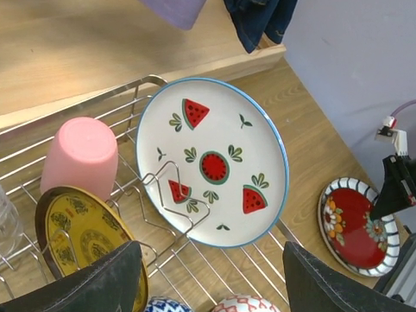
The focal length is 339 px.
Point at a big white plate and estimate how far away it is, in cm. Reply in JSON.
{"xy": [213, 163], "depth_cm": 40.1}
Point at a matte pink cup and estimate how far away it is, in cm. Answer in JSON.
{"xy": [79, 160], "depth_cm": 30.7}
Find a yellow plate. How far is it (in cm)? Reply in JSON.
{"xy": [86, 232], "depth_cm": 33.5}
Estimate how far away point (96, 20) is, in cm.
53.7
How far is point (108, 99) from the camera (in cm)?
44.3
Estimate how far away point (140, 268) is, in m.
0.151
